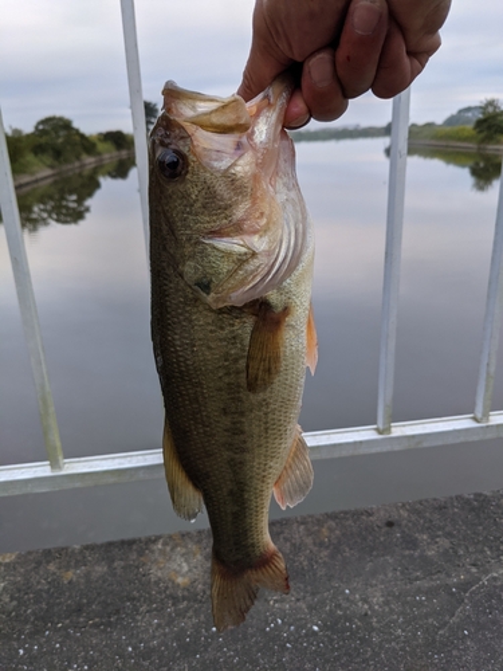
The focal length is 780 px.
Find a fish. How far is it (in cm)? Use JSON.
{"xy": [230, 325], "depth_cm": 54.5}
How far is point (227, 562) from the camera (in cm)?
63.4
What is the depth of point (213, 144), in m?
0.53
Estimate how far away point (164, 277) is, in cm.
54.6
